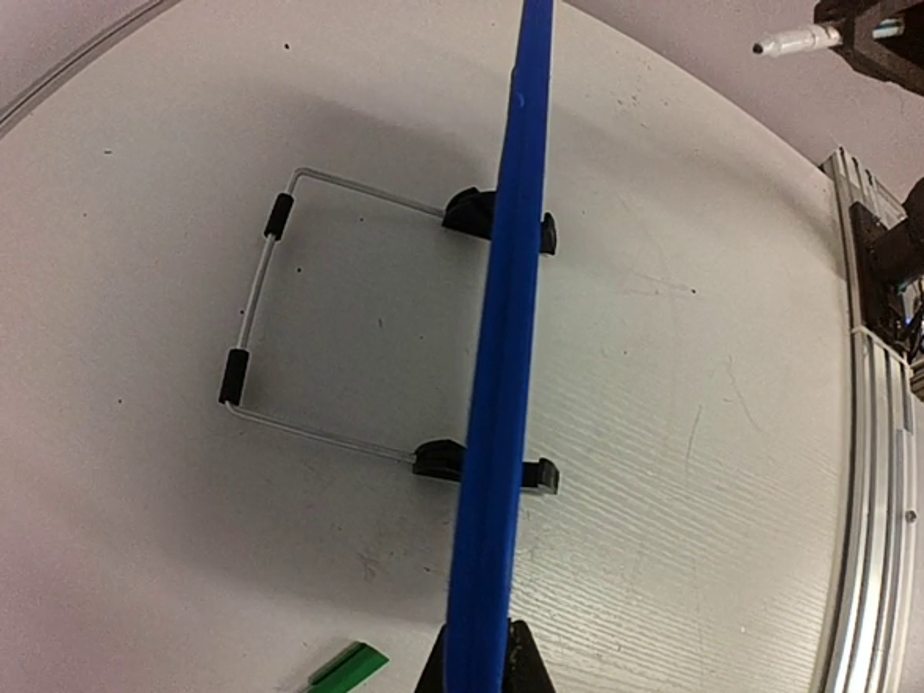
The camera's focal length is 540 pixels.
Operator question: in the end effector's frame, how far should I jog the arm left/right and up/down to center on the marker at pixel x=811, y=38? Right by 11.4 cm / up by 13.2 cm.
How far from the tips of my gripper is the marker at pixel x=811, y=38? About 20.9 cm.
